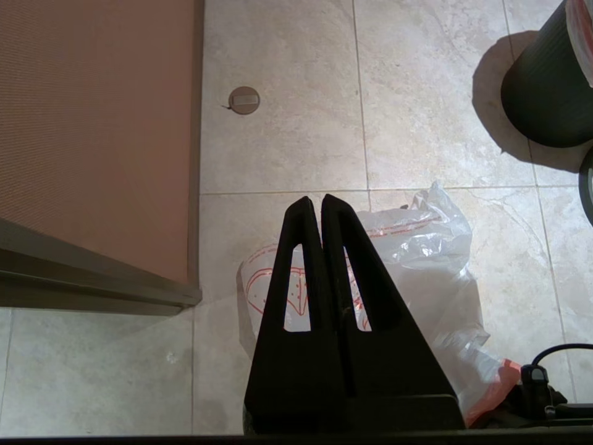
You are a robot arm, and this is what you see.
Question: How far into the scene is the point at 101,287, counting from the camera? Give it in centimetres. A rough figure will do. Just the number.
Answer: 32

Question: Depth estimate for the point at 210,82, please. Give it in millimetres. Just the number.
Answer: 752

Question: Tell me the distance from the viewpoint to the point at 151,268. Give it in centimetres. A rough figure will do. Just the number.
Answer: 43

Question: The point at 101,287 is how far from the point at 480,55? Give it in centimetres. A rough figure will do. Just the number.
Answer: 80

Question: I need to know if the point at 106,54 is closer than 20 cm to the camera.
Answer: no

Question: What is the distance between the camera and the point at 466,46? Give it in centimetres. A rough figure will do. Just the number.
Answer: 80

